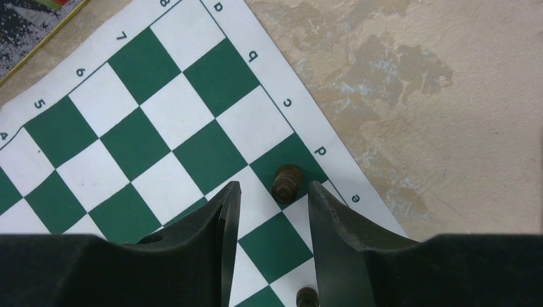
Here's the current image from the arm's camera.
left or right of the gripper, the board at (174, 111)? left
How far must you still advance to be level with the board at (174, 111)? 5.6 cm
